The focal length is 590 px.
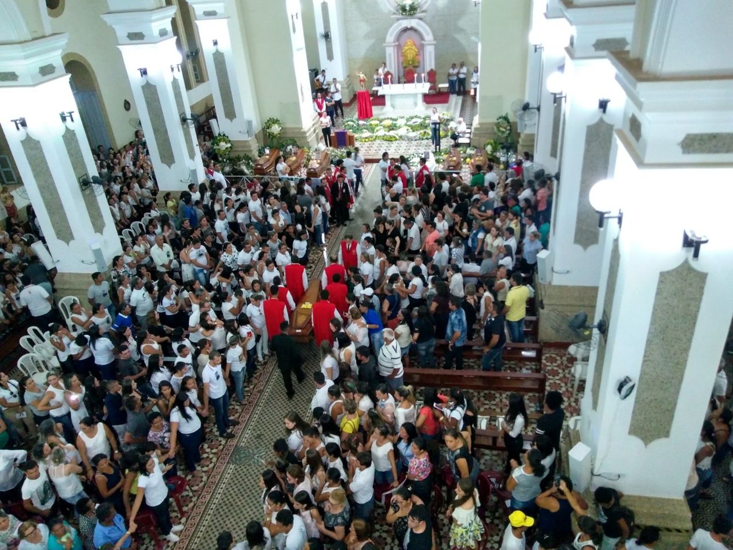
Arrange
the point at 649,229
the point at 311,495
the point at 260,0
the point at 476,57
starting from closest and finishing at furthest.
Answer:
the point at 649,229, the point at 311,495, the point at 260,0, the point at 476,57

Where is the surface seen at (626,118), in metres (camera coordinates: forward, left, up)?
(4.08, -1.80, 1.08)

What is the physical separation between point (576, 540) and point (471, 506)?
2.55 ft

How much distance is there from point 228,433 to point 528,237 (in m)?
4.71

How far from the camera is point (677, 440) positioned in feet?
14.8

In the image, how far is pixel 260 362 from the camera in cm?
807

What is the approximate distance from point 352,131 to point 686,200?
556 inches

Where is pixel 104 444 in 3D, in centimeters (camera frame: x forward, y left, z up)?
(560, 249, -161)

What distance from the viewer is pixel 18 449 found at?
6320mm

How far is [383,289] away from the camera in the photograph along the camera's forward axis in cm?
793

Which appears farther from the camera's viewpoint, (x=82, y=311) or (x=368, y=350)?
(x=82, y=311)

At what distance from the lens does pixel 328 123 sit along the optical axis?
1619cm

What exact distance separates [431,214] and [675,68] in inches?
269

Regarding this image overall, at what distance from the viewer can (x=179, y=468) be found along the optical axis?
21.4 feet

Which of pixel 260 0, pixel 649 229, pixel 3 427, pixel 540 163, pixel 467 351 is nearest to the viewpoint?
pixel 649 229

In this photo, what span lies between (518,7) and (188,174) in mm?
8251

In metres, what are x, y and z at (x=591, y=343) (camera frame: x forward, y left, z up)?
(5.24, -2.00, -0.61)

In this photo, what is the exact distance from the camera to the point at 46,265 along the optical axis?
912cm

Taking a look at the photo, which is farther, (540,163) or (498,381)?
(540,163)

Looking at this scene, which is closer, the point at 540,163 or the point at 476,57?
the point at 540,163

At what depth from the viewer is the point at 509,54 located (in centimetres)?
1385

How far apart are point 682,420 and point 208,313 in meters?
4.93

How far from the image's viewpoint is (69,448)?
5426 mm
